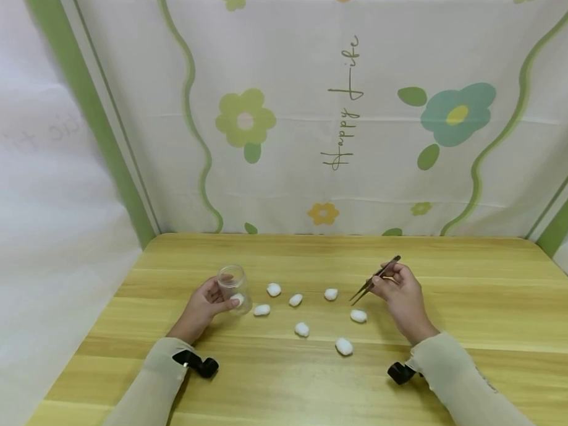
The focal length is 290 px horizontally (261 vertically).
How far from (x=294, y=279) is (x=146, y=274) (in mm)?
360

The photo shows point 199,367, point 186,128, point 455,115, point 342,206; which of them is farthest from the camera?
point 342,206

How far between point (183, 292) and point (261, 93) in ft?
1.65

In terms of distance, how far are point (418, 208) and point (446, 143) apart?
18.8 centimetres

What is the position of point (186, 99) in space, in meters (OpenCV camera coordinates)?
(-0.202, -0.260, 0.586)

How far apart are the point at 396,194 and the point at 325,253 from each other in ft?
0.77

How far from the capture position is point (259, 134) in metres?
0.61

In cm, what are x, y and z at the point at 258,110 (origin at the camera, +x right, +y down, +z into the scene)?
(-5.3, -23.1, 58.2)

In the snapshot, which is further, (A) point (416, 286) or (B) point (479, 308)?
(B) point (479, 308)

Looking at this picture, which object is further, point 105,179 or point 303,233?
point 303,233

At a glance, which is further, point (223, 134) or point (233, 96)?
point (223, 134)

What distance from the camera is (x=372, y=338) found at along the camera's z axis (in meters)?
0.55

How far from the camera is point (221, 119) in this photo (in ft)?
1.95

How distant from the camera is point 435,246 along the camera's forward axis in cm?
73.5

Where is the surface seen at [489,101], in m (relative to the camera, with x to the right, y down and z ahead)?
(0.380, -0.230, 0.541)

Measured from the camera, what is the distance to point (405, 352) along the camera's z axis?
0.52m

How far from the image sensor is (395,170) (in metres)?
0.65

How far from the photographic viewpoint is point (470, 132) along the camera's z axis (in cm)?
58.5

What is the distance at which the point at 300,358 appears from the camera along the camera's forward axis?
515 mm

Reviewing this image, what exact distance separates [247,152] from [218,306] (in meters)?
0.36

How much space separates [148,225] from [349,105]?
0.62 meters

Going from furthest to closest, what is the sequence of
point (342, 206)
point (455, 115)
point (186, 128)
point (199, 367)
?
1. point (342, 206)
2. point (186, 128)
3. point (455, 115)
4. point (199, 367)

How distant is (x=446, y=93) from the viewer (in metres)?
0.53
